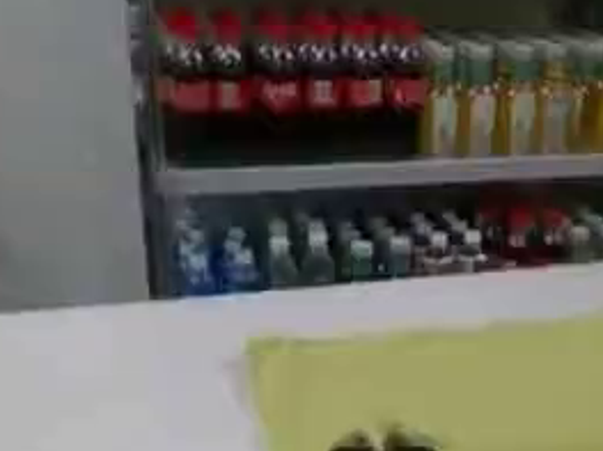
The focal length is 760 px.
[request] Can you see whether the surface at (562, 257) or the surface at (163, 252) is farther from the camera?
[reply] the surface at (562, 257)
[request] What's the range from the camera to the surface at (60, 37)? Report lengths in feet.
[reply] 5.6 feet
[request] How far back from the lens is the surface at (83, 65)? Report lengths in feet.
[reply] 5.7 feet
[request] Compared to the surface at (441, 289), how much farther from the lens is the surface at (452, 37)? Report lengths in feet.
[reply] 2.8 feet
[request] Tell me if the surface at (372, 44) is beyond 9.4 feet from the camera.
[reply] nope
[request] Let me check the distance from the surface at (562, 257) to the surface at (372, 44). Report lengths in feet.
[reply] 1.8 feet
